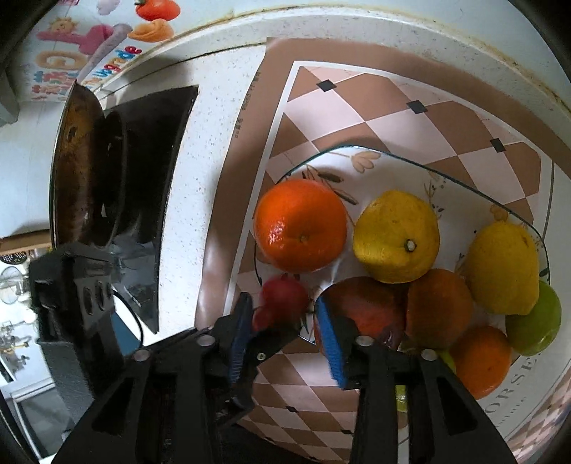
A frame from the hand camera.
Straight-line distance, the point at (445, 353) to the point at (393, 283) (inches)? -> 2.4 in
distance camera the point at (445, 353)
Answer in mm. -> 96 mm
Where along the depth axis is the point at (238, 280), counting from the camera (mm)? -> 231 mm
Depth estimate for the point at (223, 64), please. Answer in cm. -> 20.3 cm
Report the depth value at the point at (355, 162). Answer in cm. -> 14.7 cm
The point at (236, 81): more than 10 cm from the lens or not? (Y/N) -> Y
